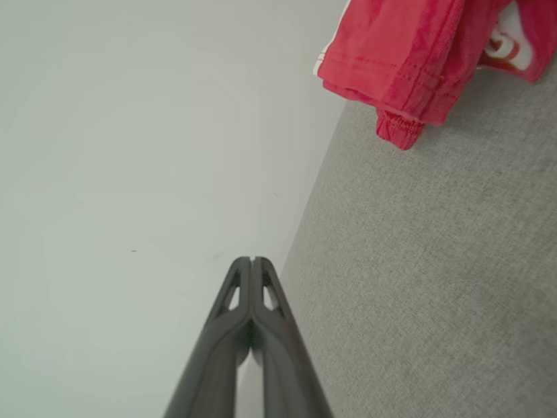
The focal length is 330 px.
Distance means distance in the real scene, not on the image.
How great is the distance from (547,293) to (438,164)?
0.100 meters

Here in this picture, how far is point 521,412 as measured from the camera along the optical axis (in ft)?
0.421

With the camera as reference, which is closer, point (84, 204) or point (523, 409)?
point (523, 409)

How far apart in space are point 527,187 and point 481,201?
23mm

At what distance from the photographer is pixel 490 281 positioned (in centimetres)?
15.7

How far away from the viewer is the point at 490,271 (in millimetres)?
158

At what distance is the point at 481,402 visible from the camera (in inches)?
5.67

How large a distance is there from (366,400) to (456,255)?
0.118 m

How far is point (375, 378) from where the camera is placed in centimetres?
21.8

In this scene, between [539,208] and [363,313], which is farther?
[363,313]

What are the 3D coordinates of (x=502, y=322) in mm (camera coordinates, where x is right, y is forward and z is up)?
(97, 146, -49)

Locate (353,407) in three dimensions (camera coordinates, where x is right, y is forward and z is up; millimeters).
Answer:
(53, 233, -141)

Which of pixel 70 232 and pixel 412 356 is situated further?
pixel 70 232

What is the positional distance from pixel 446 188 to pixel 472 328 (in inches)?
3.18

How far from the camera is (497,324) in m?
0.148

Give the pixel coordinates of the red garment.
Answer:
(417, 39)

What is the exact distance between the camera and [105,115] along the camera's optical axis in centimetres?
42.2

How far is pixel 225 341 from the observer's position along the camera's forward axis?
6.8cm
